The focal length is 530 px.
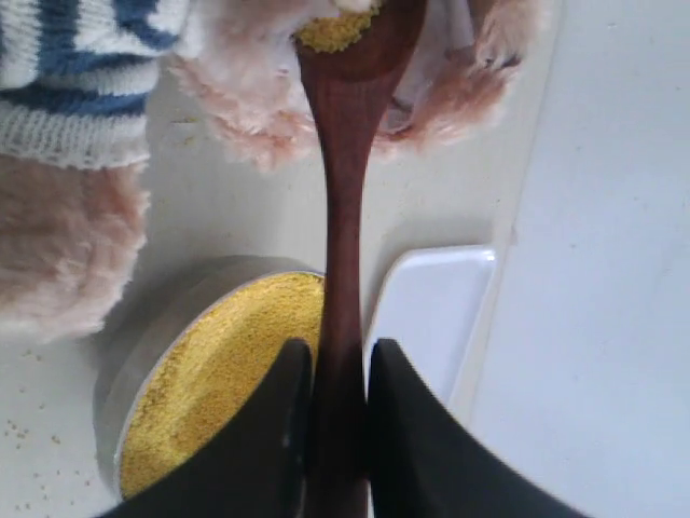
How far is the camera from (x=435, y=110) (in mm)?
159

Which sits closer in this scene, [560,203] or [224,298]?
[224,298]

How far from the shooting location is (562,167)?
531 mm

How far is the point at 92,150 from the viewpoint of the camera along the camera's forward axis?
0.137 m

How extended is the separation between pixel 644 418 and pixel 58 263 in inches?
22.63

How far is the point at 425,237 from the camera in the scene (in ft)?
1.487

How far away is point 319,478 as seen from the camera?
0.315ft

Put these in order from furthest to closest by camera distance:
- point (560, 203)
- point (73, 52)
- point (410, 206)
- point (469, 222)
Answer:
point (560, 203)
point (469, 222)
point (410, 206)
point (73, 52)

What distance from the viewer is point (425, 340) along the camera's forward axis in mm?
518

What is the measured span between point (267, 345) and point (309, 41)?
0.215m

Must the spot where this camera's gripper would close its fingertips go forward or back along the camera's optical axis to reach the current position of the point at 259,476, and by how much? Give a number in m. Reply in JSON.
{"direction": "back", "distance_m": 0.053}

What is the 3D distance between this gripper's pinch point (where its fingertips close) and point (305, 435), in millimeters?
26

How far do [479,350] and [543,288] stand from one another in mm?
116

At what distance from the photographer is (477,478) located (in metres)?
0.068

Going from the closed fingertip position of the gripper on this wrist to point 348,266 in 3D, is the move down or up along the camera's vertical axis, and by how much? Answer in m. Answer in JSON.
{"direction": "up", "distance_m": 0.026}

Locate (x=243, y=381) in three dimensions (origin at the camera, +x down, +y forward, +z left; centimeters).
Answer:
(7.8, 28.6, 5.4)

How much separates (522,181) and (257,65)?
18.87 inches

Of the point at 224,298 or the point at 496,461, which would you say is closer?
the point at 496,461

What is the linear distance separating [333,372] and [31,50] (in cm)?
9.3

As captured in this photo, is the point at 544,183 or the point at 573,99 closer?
the point at 573,99

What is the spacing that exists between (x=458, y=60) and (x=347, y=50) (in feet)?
0.174

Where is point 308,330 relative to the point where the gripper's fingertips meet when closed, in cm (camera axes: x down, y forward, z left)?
(2.2, 18.3, 1.9)

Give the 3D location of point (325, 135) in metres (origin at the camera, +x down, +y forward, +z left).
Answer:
(-0.021, 0.111, 0.004)

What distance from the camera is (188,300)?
0.224 meters

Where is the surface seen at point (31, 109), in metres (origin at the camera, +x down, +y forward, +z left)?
(-0.030, 0.127, 0.073)

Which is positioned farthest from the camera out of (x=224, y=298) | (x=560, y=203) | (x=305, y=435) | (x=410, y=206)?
(x=560, y=203)

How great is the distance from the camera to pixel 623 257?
51.0cm
